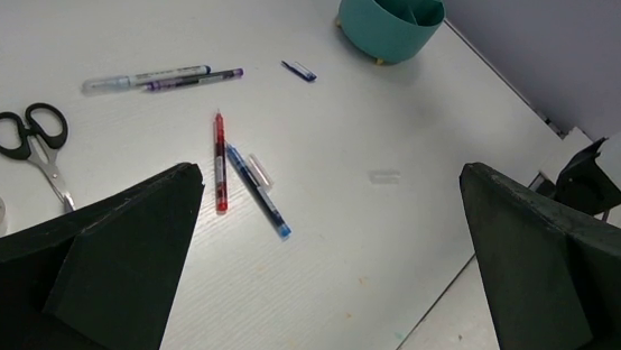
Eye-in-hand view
**Question:** Which image direction, left or right, takes a centred tool toward the scissors?
**Answer:** left

**Question:** When listing objects in order starting from the image's right edge, does the scissors come after or before the gripper?
**Answer:** after

